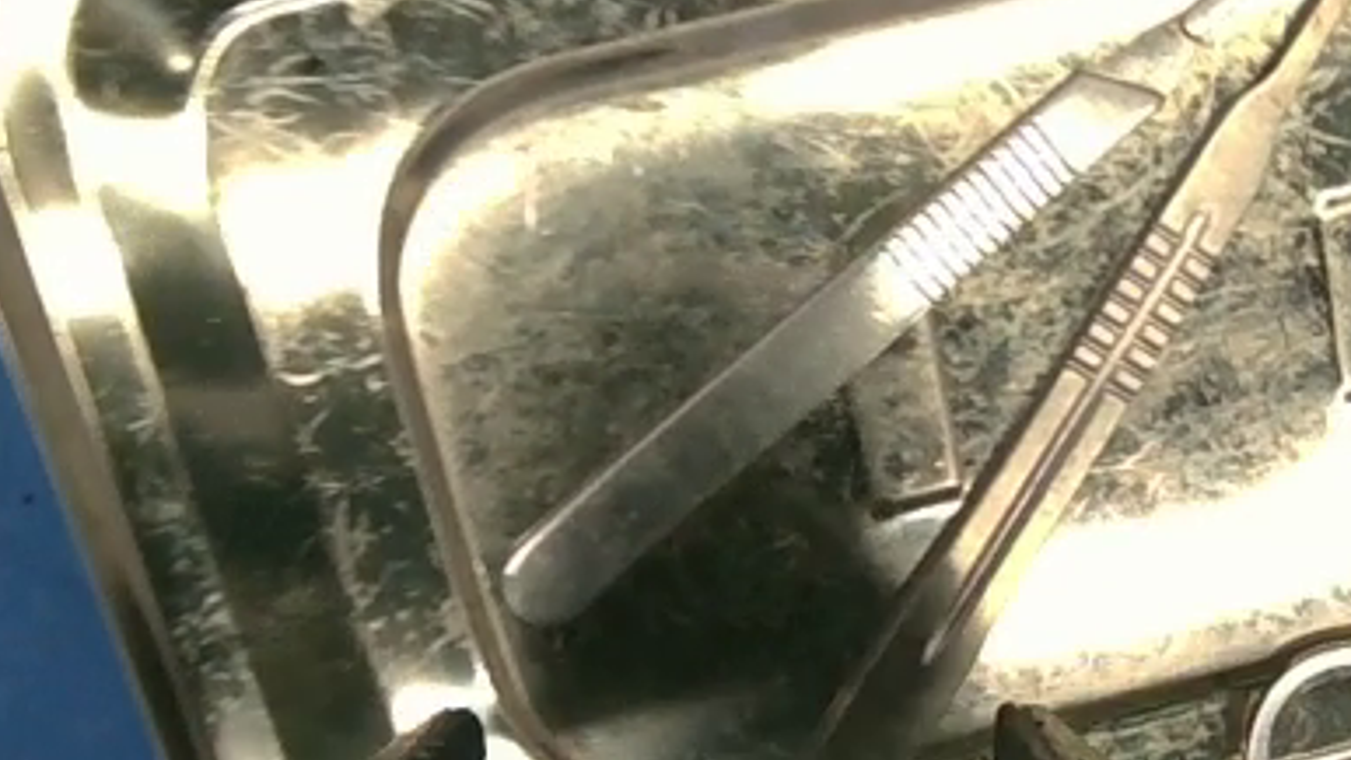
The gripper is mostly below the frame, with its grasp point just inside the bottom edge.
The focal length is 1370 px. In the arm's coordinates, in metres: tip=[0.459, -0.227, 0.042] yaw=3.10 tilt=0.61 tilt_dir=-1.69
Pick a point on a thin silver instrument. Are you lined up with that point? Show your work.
Thin silver instrument: pixel (1062, 138)
Where the gripper would land, going straight down: (739, 660)
Error right in the image ≈ 0.037 m
Error up in the image ≈ 0.063 m
Image right, in the arm's axes = (cos(yaw), sin(yaw)) = (cos(3.10), sin(3.10)) = (-0.999, 0.042)
Image up, in the arm's axes = (-sin(yaw), cos(yaw)) = (-0.042, -0.999)
Move = error right · image right + error up · image up = 0.037 · (-0.999, 0.042) + 0.063 · (-0.042, -0.999) = (-0.040, -0.061) m
Target = tip + move = (0.459, -0.227) + (-0.040, -0.061) = (0.419, -0.288) m
Distance to move = √((-0.040)² + (-0.061)²) = 0.073 m
Lined up (within 0.02 m)? 0.073 ≥ 0.02, so no
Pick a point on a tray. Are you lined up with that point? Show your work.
Tray: pixel (411, 78)
Where the gripper would land, going straight down: (739, 660)
Error right in the image ≈ -0.036 m
Error up in the image ≈ 0.070 m
Image right, in the arm's axes = (cos(yaw), sin(yaw)) = (cos(3.10), sin(3.10)) = (-0.999, 0.042)
Image up, in the arm's axes = (-sin(yaw), cos(yaw)) = (-0.042, -0.999)
Move = error right · image right + error up · image up = -0.036 · (-0.999, 0.042) + 0.070 · (-0.042, -0.999) = (0.033, -0.071) m
Target = tip + move = (0.459, -0.227) + (0.033, -0.071) = (0.492, -0.298) m
Distance to move = √(0.033² + (-0.071)²) = 0.078 m
Lined up (within 0.02 m)? 0.078 ≥ 0.02, so no
